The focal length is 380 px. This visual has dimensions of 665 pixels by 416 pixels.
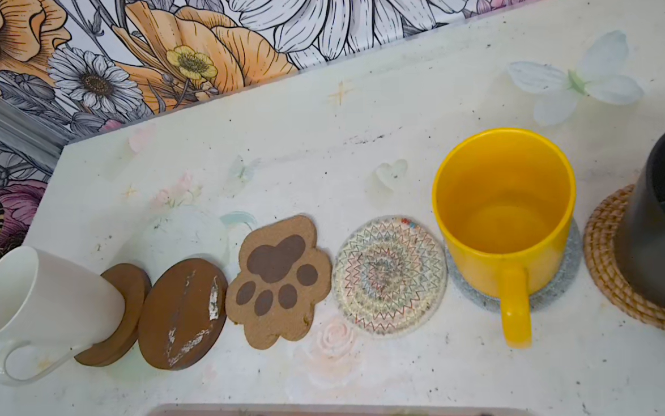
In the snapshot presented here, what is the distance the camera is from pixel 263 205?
0.44 m

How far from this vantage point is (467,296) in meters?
0.29

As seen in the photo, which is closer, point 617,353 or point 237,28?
point 617,353

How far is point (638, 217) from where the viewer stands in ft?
0.66

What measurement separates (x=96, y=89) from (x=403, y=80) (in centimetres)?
48.4

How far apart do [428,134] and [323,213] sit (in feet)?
0.43

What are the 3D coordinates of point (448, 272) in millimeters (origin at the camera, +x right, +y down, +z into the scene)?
(99, 52, 312)

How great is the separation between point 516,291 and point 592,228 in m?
0.13

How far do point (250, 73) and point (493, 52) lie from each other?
33.7 cm

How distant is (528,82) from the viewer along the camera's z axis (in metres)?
0.36

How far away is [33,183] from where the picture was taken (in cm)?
72.6

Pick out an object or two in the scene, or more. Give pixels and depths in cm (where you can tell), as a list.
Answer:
- yellow mug [504, 207]
- pale blue woven disc [553, 292]: 26.7 cm
- tan rattan disc [602, 259]: 26.1 cm

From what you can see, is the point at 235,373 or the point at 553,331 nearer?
the point at 553,331

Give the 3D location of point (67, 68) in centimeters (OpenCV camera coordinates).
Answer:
(-37.9, -18.8, 60.0)

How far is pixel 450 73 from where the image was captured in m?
0.40

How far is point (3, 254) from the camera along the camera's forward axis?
2.194ft

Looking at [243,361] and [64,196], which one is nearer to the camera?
[243,361]

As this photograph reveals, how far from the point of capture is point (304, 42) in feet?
1.68
